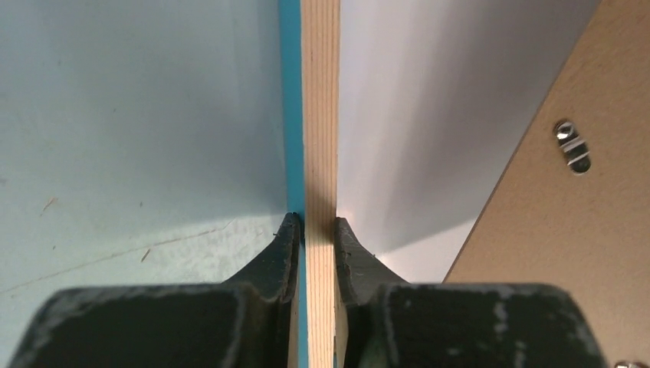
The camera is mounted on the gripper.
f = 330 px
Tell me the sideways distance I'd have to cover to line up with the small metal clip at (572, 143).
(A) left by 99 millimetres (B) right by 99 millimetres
(B)
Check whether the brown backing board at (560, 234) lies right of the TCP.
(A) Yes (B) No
(A)
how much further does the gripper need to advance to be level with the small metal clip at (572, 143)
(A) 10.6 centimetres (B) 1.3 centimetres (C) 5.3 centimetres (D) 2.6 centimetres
(B)
